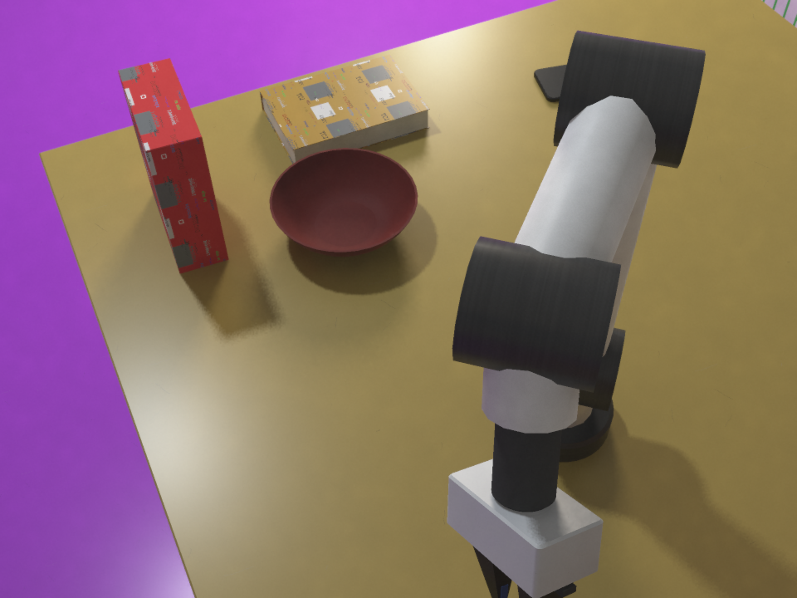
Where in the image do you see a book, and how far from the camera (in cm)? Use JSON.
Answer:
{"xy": [344, 108], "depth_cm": 134.3}

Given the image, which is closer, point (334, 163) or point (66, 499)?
point (334, 163)

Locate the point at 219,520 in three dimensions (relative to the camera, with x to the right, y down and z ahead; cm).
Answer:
(-18.3, 22.6, 97.9)

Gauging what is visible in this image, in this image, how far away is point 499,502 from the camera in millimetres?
664

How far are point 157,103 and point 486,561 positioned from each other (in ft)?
2.16

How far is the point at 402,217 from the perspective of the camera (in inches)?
47.97

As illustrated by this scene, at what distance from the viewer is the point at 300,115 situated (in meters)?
1.33

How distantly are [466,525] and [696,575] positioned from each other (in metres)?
0.36

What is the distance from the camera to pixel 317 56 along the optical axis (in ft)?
8.39

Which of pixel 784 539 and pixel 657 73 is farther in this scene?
pixel 784 539

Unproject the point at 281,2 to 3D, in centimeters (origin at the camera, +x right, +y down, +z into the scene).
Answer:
(-33.1, -84.3, 272.3)

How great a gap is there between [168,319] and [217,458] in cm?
20.8

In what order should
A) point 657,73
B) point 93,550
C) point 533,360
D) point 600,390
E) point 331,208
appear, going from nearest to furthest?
point 533,360 < point 657,73 < point 600,390 < point 331,208 < point 93,550

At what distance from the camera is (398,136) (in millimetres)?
1354

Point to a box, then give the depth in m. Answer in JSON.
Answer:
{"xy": [175, 164], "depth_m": 1.067}

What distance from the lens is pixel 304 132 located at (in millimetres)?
1311

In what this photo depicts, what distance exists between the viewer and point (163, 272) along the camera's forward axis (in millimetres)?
1197

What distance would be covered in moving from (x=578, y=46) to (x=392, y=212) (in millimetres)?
590

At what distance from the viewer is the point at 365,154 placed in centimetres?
126.2
